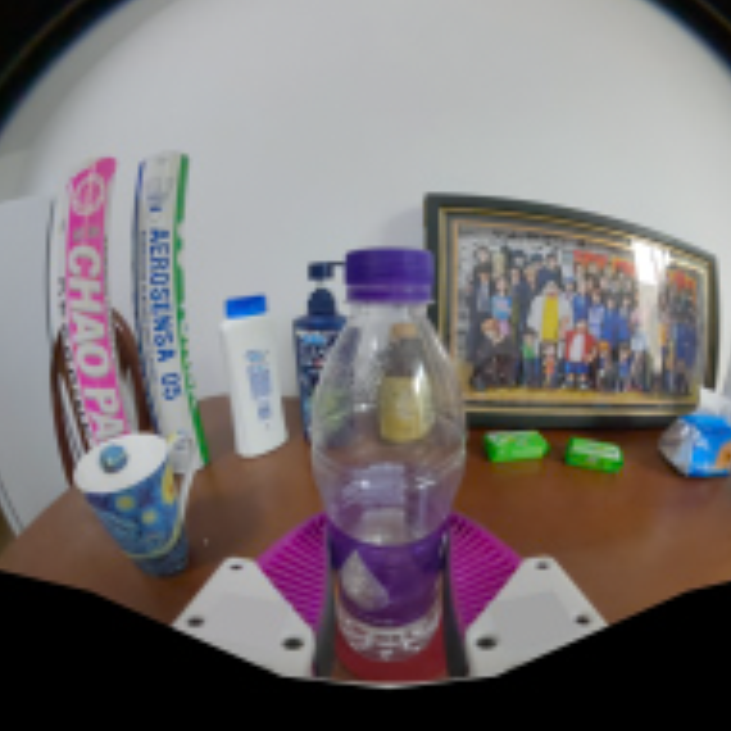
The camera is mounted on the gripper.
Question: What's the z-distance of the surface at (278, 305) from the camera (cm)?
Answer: 58.3 cm

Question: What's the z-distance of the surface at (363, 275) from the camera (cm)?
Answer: 10.4 cm

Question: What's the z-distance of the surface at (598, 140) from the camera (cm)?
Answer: 39.5 cm

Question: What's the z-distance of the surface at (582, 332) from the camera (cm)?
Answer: 43.2 cm

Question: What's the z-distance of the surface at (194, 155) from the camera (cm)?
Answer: 53.5 cm

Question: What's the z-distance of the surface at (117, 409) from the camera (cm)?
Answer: 27.6 cm

